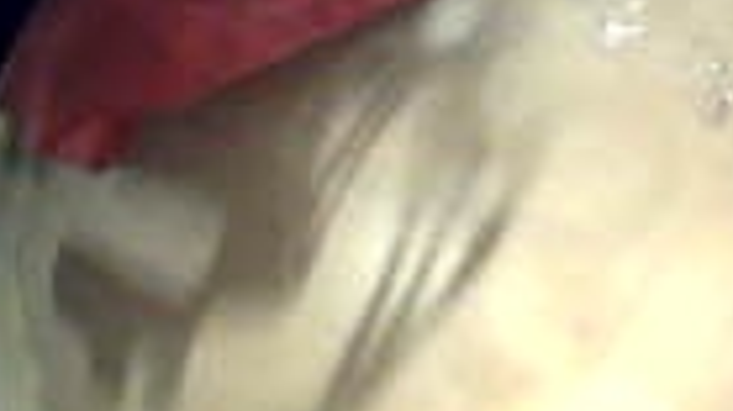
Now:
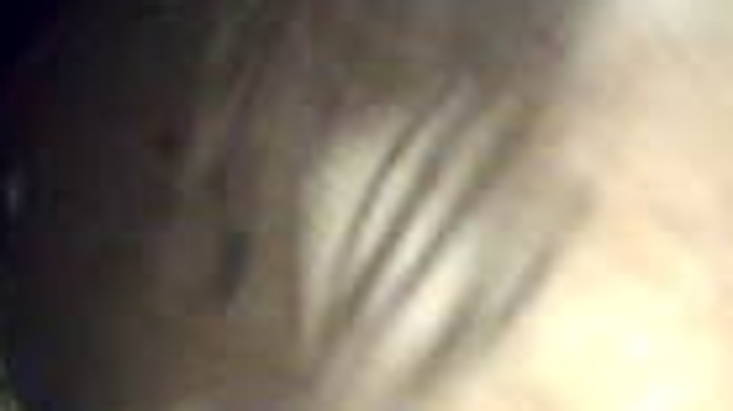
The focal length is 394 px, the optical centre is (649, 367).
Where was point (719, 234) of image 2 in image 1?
out of view
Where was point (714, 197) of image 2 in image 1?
out of view
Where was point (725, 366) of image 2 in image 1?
out of view
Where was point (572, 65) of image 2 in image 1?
out of view
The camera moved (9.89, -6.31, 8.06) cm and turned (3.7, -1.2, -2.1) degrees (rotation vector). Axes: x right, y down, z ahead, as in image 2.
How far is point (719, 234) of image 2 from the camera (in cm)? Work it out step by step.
Match in image 1: out of view, so can't triangulate
Depth ≈ 9.0 cm
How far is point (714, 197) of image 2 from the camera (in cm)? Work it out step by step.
Match in image 1: out of view, so can't triangulate
Depth ≈ 8.5 cm
